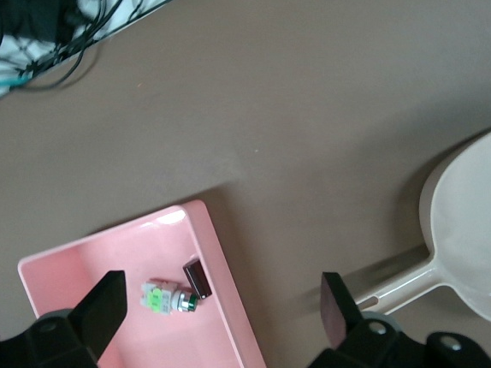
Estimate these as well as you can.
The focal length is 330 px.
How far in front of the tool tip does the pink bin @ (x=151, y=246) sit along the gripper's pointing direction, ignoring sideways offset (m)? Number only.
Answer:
0.328
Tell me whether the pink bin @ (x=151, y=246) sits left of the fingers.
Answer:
yes
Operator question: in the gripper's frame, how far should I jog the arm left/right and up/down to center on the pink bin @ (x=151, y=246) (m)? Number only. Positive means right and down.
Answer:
[-0.130, 0.087]
